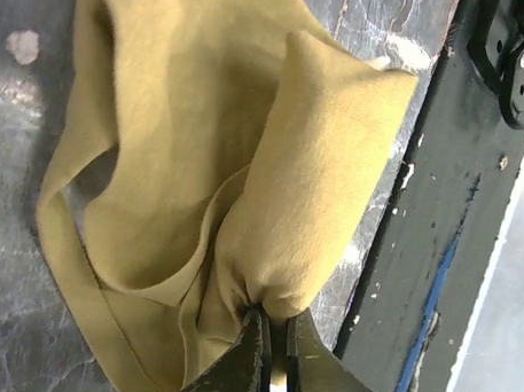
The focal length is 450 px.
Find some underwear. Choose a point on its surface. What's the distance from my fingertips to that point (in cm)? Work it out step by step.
Where the fingertips would meet: at (274, 318), depth ≈ 14.9 cm
Underwear: at (193, 157), depth ≈ 12.8 cm
Ahead = object depth − fingertip depth = 12.8 − 14.9 = -2.1 cm
Right of the fingertips ≈ -2.3 cm
Down from the fingertips ≈ -4.8 cm
Straight-line distance = √(ahead² + right² + down²) = √((-2.1)² + (-2.3)² + (-4.8)²) = 5.7 cm
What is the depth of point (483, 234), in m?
0.272
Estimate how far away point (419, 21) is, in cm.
19.5
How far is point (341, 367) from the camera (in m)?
0.096
